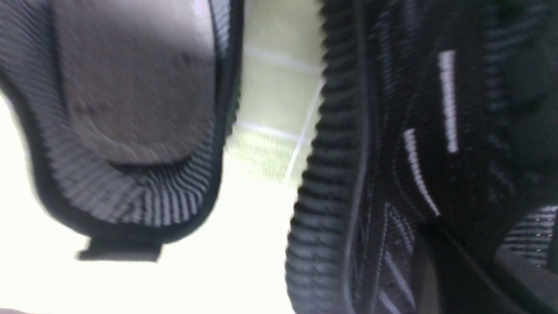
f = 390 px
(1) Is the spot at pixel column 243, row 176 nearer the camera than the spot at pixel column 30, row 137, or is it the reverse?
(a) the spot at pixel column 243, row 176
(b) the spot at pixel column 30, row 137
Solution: b
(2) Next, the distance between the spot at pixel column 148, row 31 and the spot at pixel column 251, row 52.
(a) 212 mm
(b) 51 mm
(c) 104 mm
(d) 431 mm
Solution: b
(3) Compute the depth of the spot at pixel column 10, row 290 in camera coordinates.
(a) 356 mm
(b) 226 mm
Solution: b
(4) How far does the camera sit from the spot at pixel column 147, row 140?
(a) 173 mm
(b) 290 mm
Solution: a
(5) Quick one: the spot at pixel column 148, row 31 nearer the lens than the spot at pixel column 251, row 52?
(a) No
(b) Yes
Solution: b
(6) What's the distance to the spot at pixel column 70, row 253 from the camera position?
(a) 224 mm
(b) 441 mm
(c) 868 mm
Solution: a
